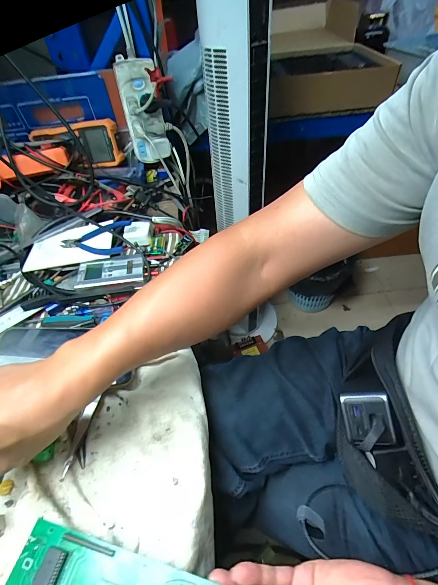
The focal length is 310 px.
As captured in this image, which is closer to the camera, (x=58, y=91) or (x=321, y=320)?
(x=58, y=91)

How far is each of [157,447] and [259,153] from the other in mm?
607

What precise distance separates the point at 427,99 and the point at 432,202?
0.223 ft

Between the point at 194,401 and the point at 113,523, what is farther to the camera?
the point at 194,401

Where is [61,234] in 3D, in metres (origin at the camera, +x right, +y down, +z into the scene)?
(-0.263, -0.097, 0.520)

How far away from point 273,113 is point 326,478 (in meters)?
0.733

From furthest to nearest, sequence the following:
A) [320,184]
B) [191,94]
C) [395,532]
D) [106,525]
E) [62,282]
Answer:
1. [191,94]
2. [62,282]
3. [395,532]
4. [106,525]
5. [320,184]

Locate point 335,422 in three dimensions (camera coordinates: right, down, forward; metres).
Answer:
(0.153, 0.170, 0.407)

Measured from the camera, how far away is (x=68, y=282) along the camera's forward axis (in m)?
0.510

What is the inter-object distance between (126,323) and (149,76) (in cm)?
46.1

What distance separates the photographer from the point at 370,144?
0.245 meters

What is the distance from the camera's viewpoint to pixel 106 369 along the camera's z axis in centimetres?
27.6

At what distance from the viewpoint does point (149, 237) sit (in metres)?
0.555

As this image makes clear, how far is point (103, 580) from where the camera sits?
25.7 centimetres

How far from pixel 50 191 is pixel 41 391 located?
0.436 metres

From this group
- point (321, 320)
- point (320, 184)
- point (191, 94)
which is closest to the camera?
point (320, 184)

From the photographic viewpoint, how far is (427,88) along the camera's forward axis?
0.698 feet

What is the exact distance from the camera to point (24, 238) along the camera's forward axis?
0.542 m

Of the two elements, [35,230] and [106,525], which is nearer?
[106,525]

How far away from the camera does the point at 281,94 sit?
69.8 centimetres

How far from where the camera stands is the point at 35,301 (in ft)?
1.530

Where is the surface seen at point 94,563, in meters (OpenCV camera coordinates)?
(-0.107, 0.231, 0.265)

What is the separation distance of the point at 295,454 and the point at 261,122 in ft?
2.007
